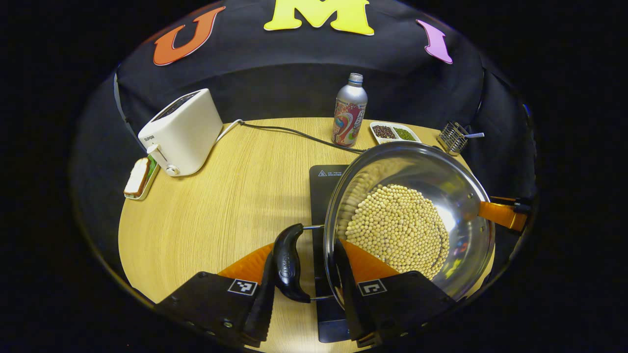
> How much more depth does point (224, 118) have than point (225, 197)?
By about 7.2 in.
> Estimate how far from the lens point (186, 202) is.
About 9.9 in.
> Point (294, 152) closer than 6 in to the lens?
no
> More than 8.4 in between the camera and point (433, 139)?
yes
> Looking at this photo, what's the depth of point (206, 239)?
Its depth is about 8.2 in.
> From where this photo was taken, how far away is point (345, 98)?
Close to 9.6 in.
